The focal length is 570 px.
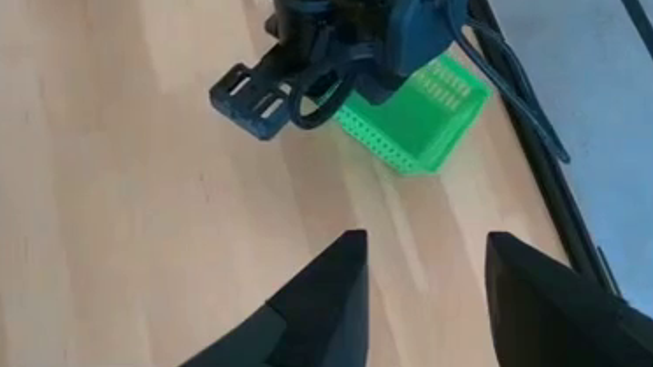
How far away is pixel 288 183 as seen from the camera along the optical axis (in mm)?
502

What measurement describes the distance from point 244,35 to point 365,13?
25.5cm

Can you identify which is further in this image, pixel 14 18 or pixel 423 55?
pixel 14 18

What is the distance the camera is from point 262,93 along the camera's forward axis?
0.39m

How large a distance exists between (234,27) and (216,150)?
13.0 cm

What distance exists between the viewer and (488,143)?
1.820 feet

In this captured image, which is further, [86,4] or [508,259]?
[86,4]

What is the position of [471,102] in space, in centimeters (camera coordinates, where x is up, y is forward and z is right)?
(7.5, 50.9, 13.5)

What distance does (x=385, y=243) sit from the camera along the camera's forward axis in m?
0.50

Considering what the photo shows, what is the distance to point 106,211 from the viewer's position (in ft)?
1.53

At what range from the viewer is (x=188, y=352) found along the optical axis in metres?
0.44

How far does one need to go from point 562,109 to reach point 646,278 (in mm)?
522

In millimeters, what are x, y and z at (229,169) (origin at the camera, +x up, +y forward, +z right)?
(13, 496, -83)

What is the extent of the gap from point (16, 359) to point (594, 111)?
160.4cm

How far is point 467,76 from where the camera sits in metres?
0.51

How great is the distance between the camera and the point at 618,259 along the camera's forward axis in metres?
1.48

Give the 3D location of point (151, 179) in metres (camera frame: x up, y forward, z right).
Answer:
(0.004, 0.481, -0.144)

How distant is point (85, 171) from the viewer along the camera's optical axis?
0.47m

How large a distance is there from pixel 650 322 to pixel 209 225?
0.43 metres

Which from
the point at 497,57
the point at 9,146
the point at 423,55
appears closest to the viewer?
the point at 423,55

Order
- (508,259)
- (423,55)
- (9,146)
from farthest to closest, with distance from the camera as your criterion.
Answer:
(9,146)
(423,55)
(508,259)

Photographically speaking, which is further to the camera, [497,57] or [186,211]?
[497,57]

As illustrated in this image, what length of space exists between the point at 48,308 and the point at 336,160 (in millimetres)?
257
